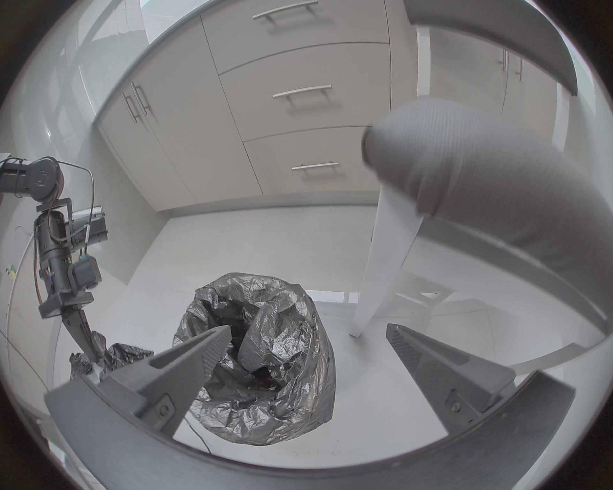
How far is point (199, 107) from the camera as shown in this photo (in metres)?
0.369

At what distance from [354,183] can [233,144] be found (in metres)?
0.436

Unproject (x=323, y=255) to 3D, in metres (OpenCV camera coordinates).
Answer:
(0.059, 0.035, 0.557)

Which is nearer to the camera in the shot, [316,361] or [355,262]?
[316,361]

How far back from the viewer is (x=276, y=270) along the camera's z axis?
0.550 metres

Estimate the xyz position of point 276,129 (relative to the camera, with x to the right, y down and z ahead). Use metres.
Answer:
(-0.087, -0.347, 0.431)

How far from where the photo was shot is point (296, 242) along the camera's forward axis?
61.1cm

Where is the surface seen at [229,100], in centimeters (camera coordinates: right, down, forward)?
(-22.3, -42.2, 36.0)

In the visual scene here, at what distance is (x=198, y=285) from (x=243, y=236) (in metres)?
0.273

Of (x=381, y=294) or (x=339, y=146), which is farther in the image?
(x=339, y=146)

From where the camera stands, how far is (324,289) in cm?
48.1

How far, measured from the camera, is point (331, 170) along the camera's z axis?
522 mm

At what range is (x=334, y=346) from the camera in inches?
14.86

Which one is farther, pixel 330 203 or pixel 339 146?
pixel 330 203

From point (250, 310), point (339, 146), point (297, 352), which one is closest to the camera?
point (297, 352)

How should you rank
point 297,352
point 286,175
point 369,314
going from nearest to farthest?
point 297,352
point 369,314
point 286,175

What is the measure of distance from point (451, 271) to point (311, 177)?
54.2 centimetres

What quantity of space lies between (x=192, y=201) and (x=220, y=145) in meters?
0.388

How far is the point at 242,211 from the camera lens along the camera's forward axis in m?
0.800

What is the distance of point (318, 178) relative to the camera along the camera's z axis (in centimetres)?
55.4

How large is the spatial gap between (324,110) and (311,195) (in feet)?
1.160

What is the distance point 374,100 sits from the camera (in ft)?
1.069

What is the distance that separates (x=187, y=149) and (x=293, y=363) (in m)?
0.744
